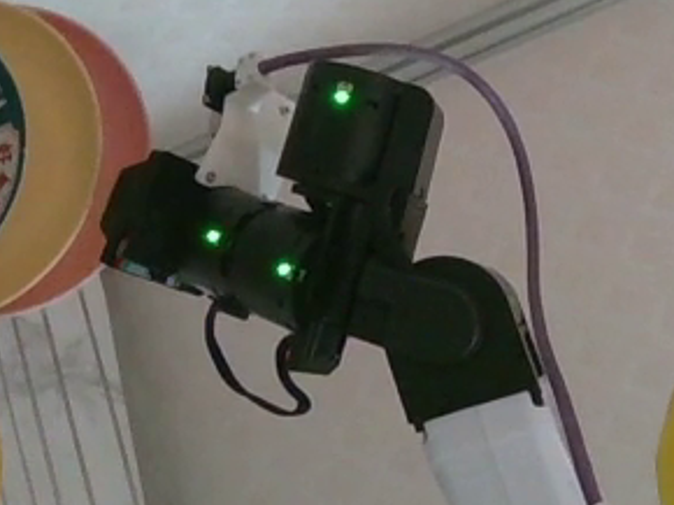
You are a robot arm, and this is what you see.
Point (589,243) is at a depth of 81 cm.
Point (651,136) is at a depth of 81 cm.
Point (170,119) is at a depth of 89 cm.
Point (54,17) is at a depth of 56 cm.
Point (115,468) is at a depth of 81 cm.
